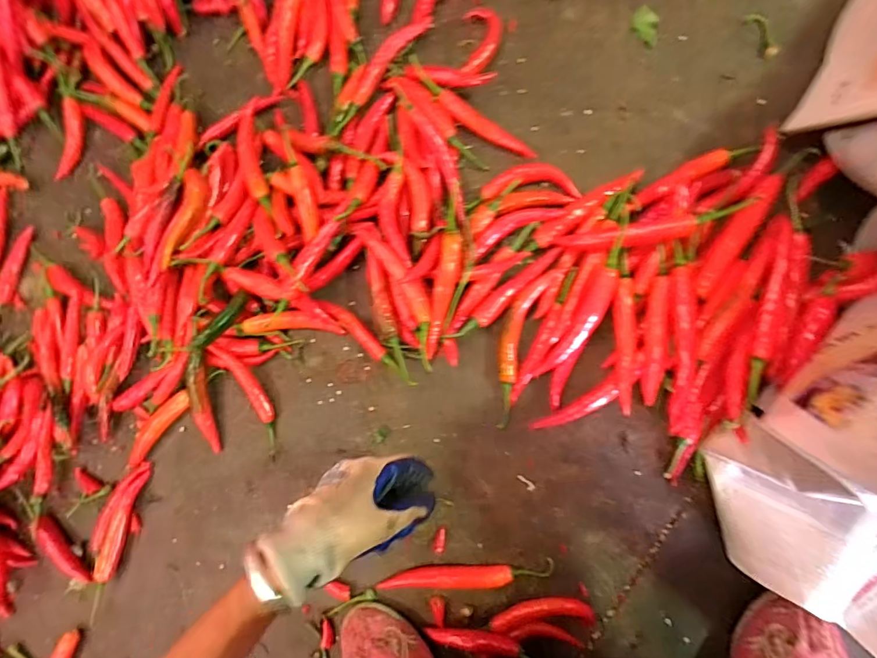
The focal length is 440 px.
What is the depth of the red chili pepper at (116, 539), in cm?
53.6
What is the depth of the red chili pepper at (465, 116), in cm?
50.4
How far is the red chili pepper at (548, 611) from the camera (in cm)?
45.7
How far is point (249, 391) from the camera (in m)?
0.51
